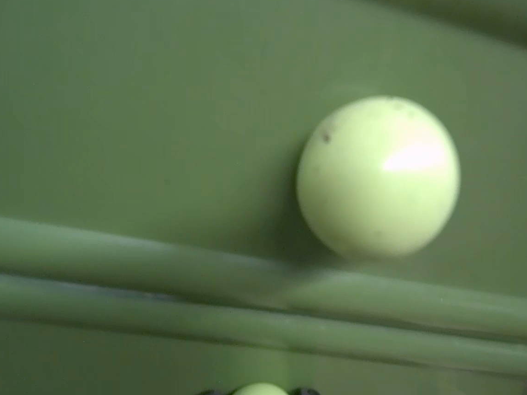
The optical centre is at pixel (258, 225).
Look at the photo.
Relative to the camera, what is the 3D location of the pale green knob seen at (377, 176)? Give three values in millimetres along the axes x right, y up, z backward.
[19, 8, -50]
